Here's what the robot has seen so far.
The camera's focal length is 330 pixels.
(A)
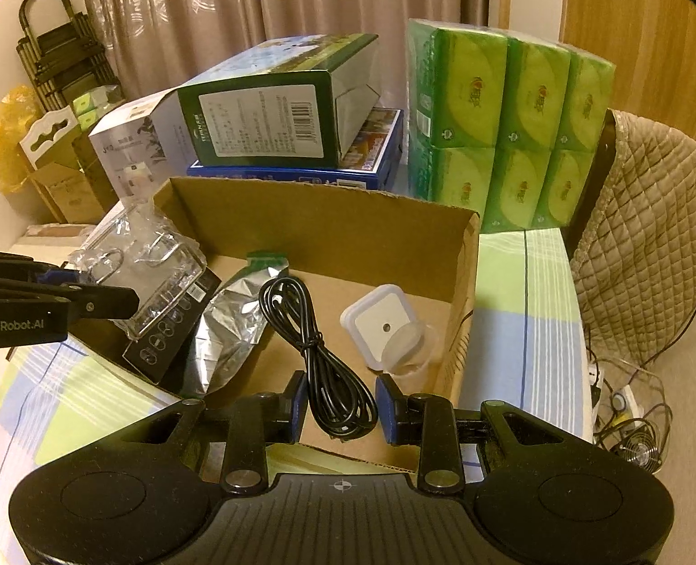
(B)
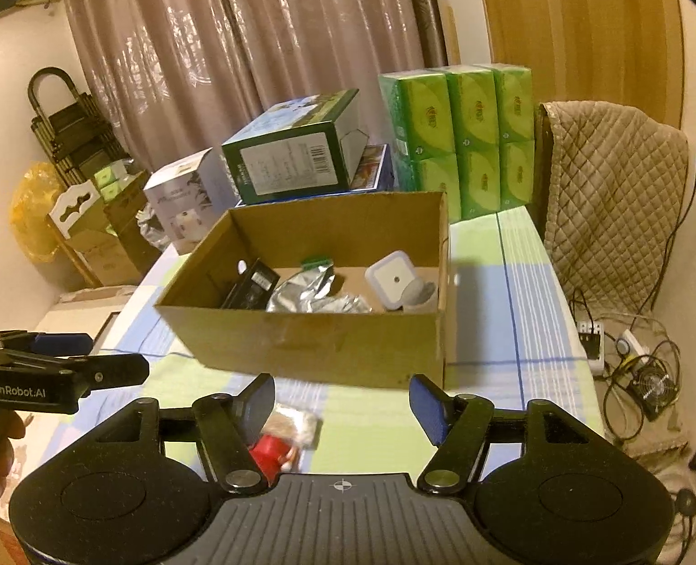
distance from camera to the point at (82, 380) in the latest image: 0.122 m.
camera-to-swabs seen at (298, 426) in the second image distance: 0.332 m.
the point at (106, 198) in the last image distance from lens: 1.285 m.
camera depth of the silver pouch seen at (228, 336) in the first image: 0.316 m.
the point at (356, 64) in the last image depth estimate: 1.237 m.
